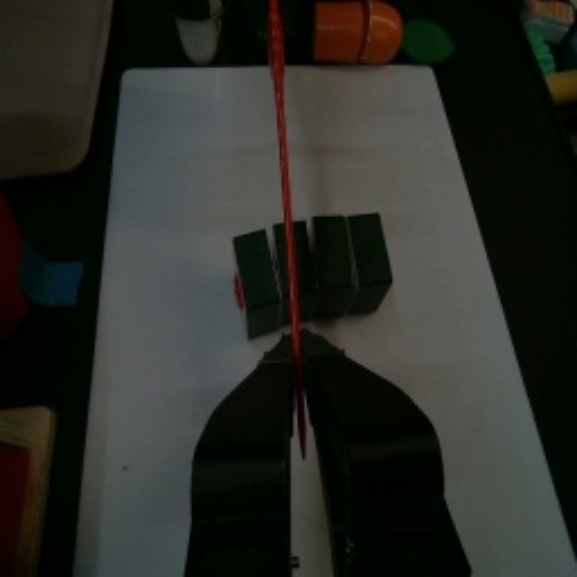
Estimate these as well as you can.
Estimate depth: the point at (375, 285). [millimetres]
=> 188
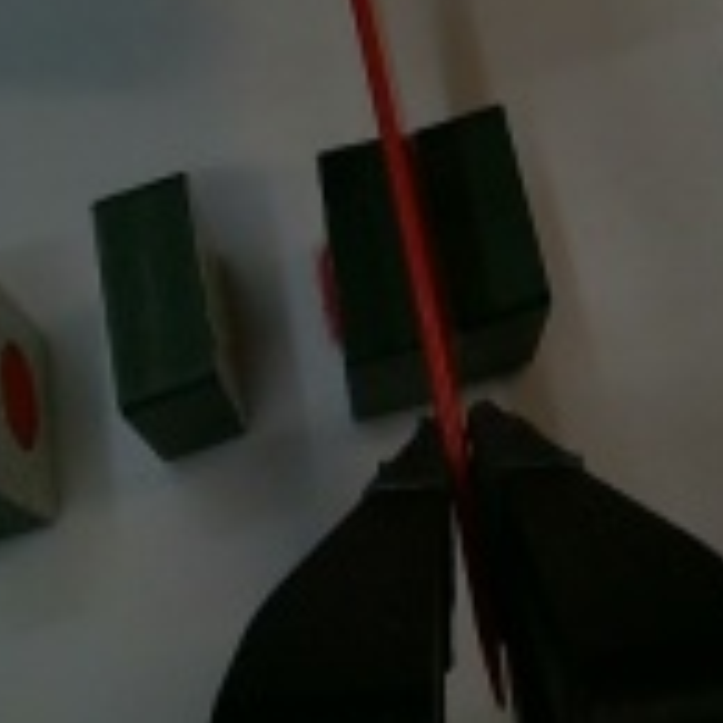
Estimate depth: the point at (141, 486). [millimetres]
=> 201
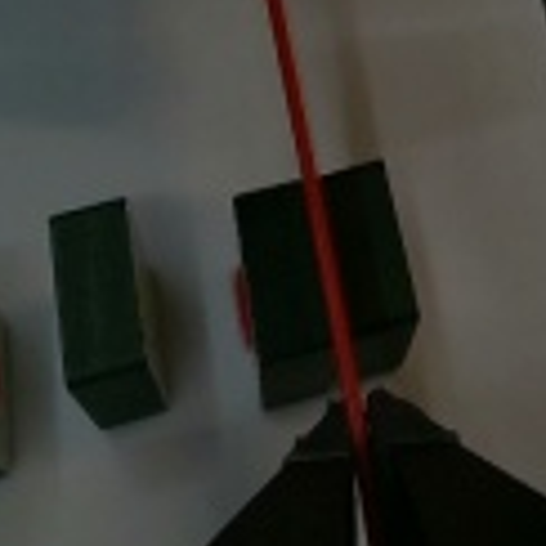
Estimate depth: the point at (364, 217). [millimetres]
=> 175
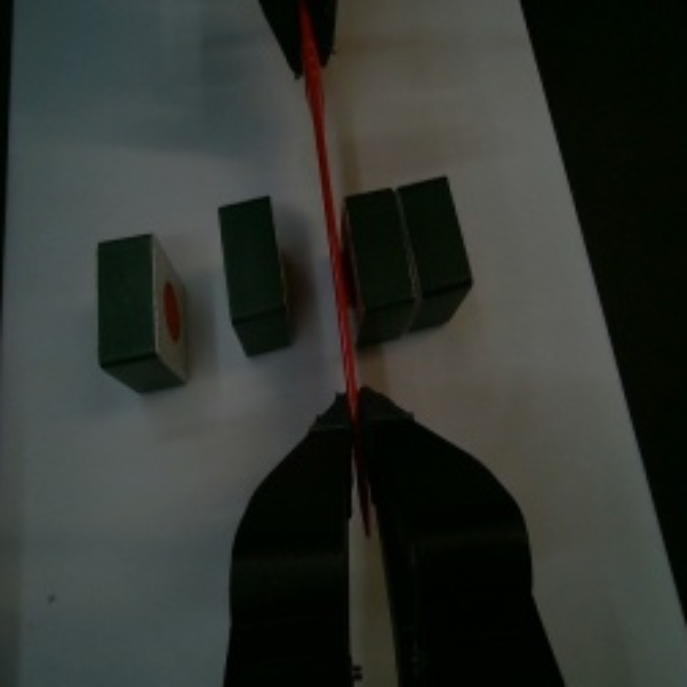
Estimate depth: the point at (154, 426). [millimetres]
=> 168
